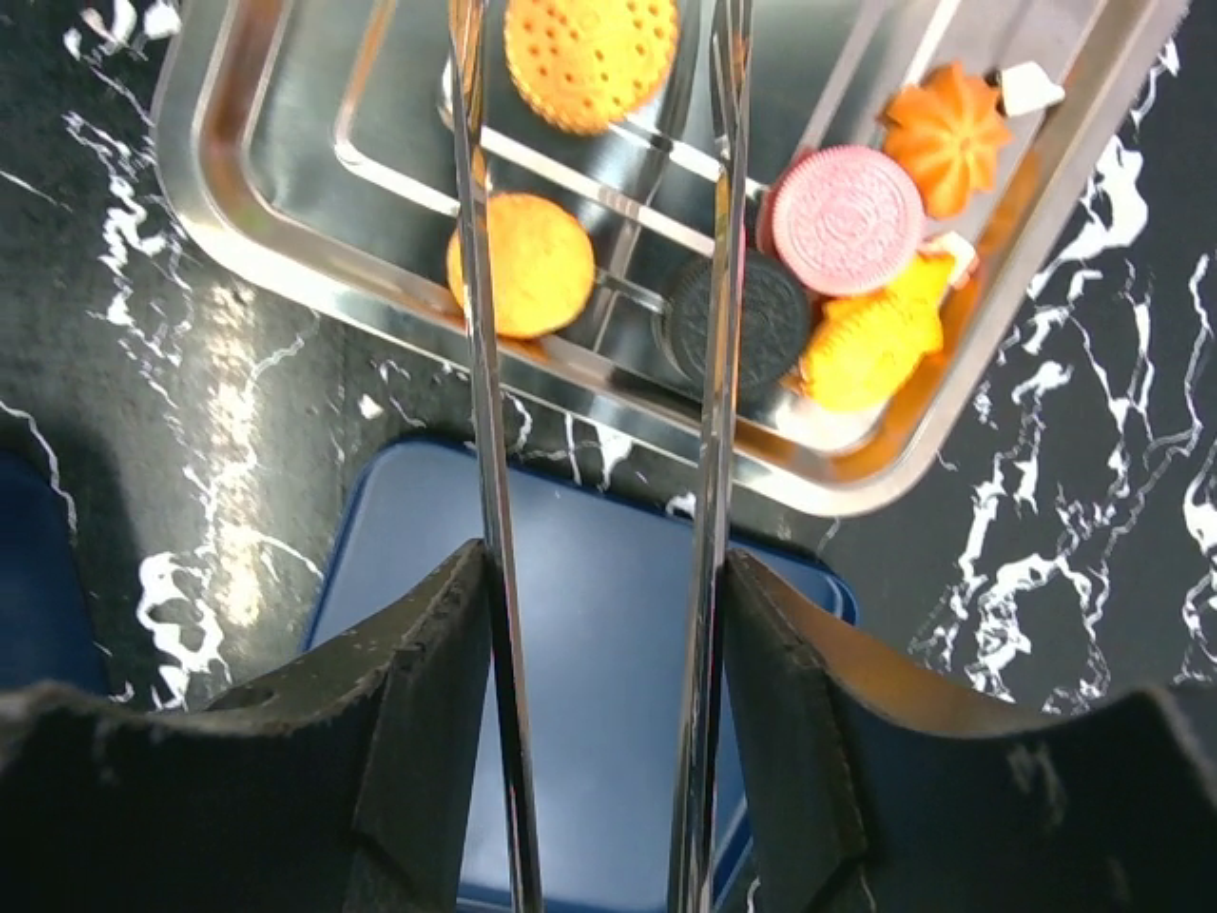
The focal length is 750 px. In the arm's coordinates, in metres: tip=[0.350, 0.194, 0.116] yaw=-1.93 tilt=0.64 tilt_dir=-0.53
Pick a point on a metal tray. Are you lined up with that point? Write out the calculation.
Metal tray: pixel (301, 113)
Going straight down, the gripper lands at: (573, 447)
Offset right in the image: about -0.076 m
Offset up in the image: about 0.103 m
Image right, in the arm's axes = (cos(yaw), sin(yaw)) = (cos(-1.93), sin(-1.93)) = (-0.352, -0.936)
Image up, in the arm's axes = (-sin(yaw), cos(yaw)) = (0.936, -0.352)
Move = offset right * image right + offset up * image up = -0.076 * (-0.352, -0.936) + 0.103 * (0.936, -0.352) = (0.123, 0.035) m
Target = tip + move = (0.350, 0.194) + (0.123, 0.035) = (0.473, 0.229) m
Length of the move = sqrt(0.123^2 + 0.035^2) = 0.128 m
Lined up (within 0.02 m)? 0.128 >= 0.02, so no
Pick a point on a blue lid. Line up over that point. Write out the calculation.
Blue lid: pixel (601, 565)
Going straight down, the gripper lands at: (573, 447)
Offset right in the image: about 0.009 m
Offset up in the image: about -0.044 m
Image right, in the arm's axes = (cos(yaw), sin(yaw)) = (cos(-1.93), sin(-1.93)) = (-0.352, -0.936)
Image up, in the arm's axes = (-sin(yaw), cos(yaw)) = (0.936, -0.352)
Move = offset right * image right + offset up * image up = 0.009 * (-0.352, -0.936) + (-0.044) * (0.936, -0.352) = (-0.044, 0.007) m
Target = tip + move = (0.350, 0.194) + (-0.044, 0.007) = (0.306, 0.201) m
Length of the move = sqrt((-0.044)^2 + 0.007^2) = 0.045 m
Lined up already (within 0.02 m)? 0.045 >= 0.02, so no
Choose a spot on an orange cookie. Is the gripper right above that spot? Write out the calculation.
Orange cookie: pixel (590, 61)
Going straight down, the gripper lands at: (573, 447)
Offset right in the image: about 0.007 m
Offset up in the image: about 0.115 m
Image right, in the arm's axes = (cos(yaw), sin(yaw)) = (cos(-1.93), sin(-1.93)) = (-0.352, -0.936)
Image up, in the arm's axes = (-sin(yaw), cos(yaw)) = (0.936, -0.352)
Move = offset right * image right + offset up * image up = 0.007 * (-0.352, -0.936) + 0.115 * (0.936, -0.352) = (0.105, -0.047) m
Target = tip + move = (0.350, 0.194) + (0.105, -0.047) = (0.455, 0.147) m
Length of the move = sqrt(0.105^2 + (-0.047)^2) = 0.115 m
Lined up (within 0.02 m)? 0.115 >= 0.02, so no
